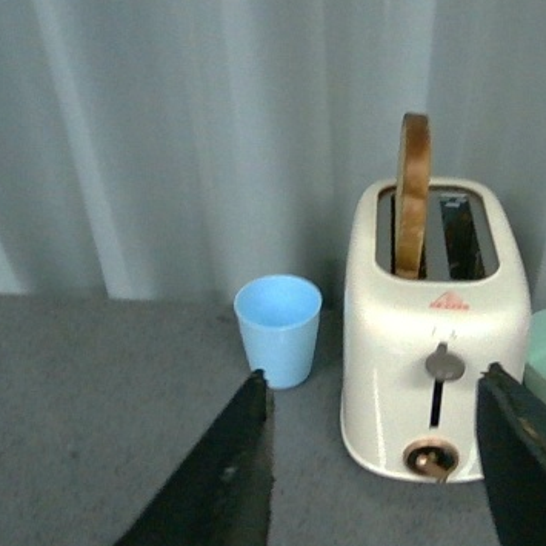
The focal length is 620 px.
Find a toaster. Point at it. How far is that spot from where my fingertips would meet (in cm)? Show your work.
Where the fingertips would meet: at (367, 387), depth ≈ 10.2 cm
Toaster: at (425, 337), depth ≈ 39.1 cm
Ahead = object depth − fingertip depth = 39.1 − 10.2 = 28.9 cm
Right of the fingertips ≈ 6.2 cm
Down from the fingertips ≈ 2.9 cm
Distance = √(ahead² + right² + down²) = √(28.9² + 6.2² + 2.9²) = 29.7 cm
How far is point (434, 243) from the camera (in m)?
0.478
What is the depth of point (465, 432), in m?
0.427
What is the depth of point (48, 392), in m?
0.562
